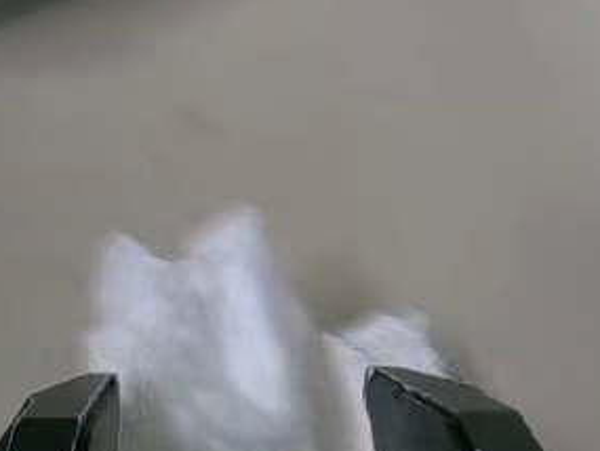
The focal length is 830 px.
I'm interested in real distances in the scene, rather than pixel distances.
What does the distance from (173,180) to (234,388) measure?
6.1cm

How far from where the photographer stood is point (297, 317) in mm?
108

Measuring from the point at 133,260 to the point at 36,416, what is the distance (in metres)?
0.064

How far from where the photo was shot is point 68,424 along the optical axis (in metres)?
0.073

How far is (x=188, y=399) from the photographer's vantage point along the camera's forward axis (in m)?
0.096

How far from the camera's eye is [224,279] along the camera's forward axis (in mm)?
105

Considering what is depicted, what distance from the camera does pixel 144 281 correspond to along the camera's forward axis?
0.352 feet

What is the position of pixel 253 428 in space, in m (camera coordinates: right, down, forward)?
(-0.005, 0.023, 0.092)

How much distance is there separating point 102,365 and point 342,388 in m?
0.041

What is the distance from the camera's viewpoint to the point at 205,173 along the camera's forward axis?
15.0 centimetres

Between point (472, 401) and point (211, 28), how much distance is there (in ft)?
0.320

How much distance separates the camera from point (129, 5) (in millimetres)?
157

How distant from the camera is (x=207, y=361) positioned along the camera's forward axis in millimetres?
98

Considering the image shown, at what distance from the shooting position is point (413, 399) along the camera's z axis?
88 millimetres

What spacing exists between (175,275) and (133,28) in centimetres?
6.6

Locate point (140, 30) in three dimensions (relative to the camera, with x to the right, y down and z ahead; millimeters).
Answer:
(-30, -36, 156)

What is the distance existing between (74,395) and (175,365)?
1.8cm

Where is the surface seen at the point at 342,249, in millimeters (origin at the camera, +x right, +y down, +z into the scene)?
(7, 4, 149)
